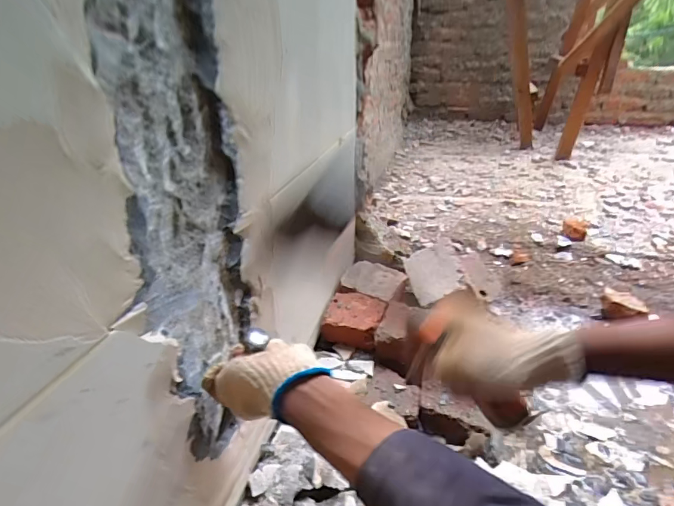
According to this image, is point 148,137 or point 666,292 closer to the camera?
point 148,137

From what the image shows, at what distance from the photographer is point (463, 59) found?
249.2cm

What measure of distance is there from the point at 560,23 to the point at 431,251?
216.6 cm

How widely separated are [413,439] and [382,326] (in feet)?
1.434

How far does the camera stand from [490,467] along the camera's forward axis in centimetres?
58.9

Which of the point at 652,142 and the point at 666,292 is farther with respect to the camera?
the point at 652,142

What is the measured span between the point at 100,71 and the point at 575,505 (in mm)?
693

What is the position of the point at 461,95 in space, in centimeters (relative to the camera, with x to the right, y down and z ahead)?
(77.8, -98.7, 260.1)

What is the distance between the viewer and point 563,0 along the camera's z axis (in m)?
2.203

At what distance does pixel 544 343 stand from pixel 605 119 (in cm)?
264.0

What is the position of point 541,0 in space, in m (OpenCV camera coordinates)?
(1.045, -1.288, 2.121)

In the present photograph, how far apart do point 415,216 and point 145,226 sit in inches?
41.79

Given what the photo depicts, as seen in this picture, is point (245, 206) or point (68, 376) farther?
point (245, 206)

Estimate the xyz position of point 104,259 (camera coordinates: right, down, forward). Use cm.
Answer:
(-15.3, 0.5, 27.3)

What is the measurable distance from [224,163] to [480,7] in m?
2.410

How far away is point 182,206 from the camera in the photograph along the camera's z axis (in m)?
0.372

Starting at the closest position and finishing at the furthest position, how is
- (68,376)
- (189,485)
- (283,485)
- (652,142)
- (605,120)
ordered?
(68,376), (189,485), (283,485), (652,142), (605,120)

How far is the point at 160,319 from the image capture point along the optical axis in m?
0.353

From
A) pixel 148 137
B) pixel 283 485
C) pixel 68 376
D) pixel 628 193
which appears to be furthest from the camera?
pixel 628 193

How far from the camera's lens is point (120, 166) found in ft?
0.919

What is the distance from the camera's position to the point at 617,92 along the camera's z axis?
92.41 inches

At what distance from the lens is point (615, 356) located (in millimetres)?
313

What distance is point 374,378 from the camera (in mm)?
700
